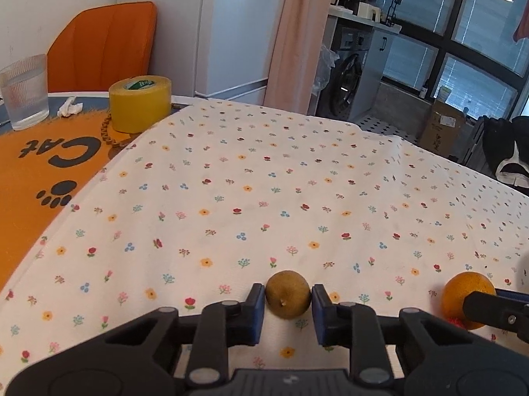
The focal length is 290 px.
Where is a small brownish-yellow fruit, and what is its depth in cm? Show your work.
Location: (287, 289)
Edges: (280, 271), (295, 317)
Span in pixels = √((295 − 280)² + (317 − 271)²) = 48 px
Real span ≈ 2.7 cm
Depth = focal length × real span ÷ span in pixels = 290 × 2.7 ÷ 48 = 16.3 cm
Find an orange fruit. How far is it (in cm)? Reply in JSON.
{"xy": [464, 282], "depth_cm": 16.9}
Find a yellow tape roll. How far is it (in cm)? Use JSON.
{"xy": [140, 101], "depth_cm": 27.6}
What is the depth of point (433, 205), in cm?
29.1
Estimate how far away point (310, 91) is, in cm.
114.6
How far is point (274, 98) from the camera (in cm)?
105.7
